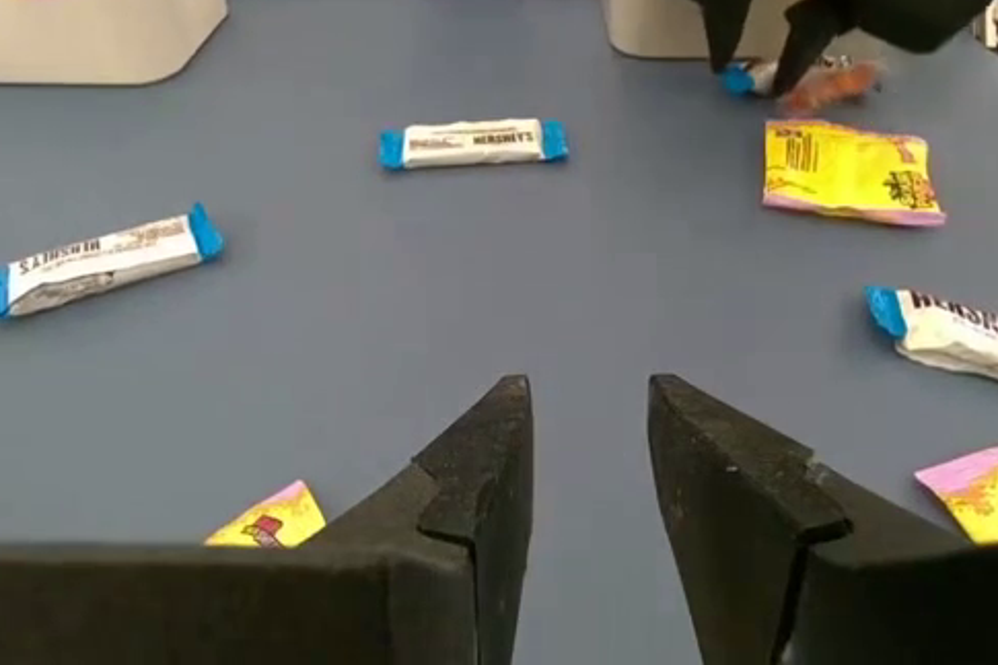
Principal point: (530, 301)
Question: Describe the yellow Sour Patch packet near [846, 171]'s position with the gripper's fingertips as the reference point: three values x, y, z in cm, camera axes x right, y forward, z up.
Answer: (14.0, 20.6, 8.0)

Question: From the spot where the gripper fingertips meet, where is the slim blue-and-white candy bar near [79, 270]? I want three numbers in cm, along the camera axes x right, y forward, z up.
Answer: (-19.2, 15.7, 3.1)

